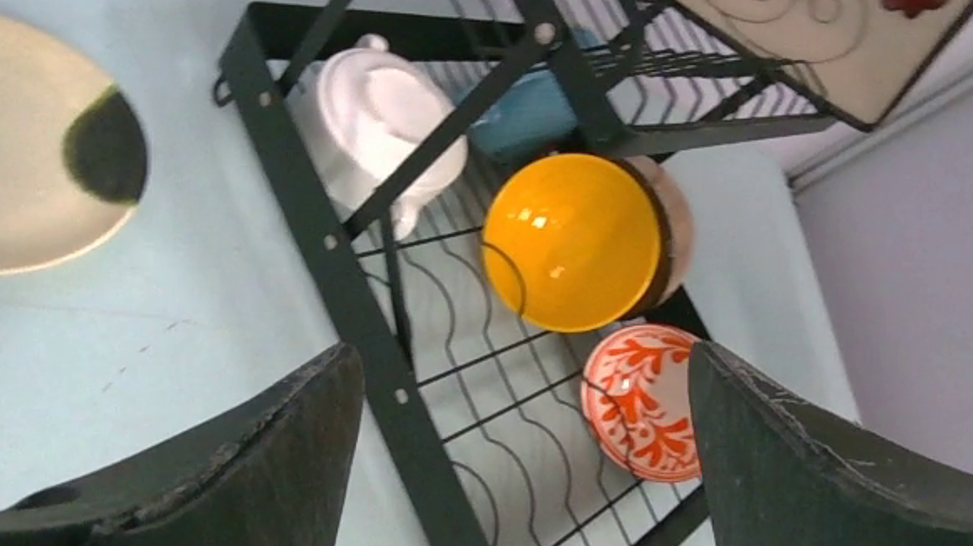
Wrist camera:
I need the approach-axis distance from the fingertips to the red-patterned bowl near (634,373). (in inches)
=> 8.0 inches.
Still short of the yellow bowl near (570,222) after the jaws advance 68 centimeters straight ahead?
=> No.
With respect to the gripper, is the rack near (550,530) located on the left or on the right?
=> Right.
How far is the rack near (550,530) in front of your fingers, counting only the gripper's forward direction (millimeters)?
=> 82 millimeters.
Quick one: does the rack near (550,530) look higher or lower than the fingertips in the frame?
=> Lower.
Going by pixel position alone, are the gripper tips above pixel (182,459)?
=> Yes.
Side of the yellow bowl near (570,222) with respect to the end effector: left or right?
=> Right.
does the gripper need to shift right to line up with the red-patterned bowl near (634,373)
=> Yes.
